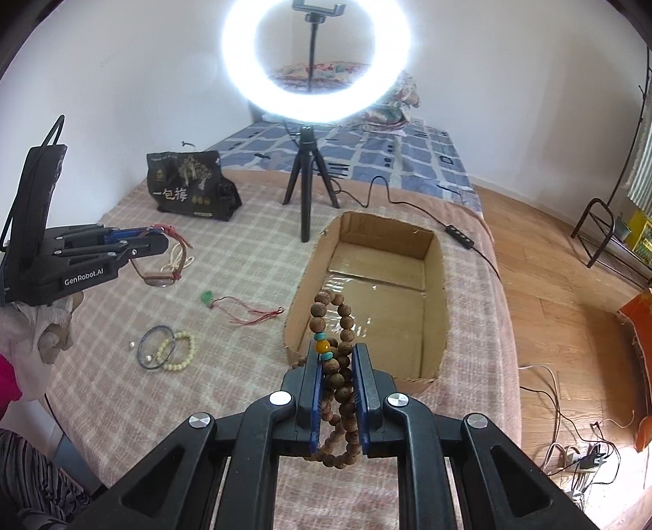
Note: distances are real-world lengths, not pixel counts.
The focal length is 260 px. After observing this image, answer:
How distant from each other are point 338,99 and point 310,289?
284mm

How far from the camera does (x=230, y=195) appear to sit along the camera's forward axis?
1.640 ft

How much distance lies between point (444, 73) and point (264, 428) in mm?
1743

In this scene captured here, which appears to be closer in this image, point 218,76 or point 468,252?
point 468,252

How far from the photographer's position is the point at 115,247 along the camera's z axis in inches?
5.88

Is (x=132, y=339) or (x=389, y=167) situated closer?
(x=132, y=339)

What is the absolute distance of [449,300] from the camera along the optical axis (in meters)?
0.378

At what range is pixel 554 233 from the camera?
3.955 feet

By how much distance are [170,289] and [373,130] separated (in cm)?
107.2

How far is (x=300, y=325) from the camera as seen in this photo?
0.313 meters

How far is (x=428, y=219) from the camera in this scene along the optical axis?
1.776 feet

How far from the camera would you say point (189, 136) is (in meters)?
0.801

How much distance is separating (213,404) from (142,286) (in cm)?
25.7

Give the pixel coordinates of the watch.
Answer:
(161, 278)

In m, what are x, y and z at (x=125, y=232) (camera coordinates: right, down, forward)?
(-0.181, -0.032, 0.185)

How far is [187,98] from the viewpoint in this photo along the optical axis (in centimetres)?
70.5

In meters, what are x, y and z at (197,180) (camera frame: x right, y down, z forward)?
(-0.263, -0.175, 0.472)

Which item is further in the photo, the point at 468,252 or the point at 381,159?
the point at 381,159
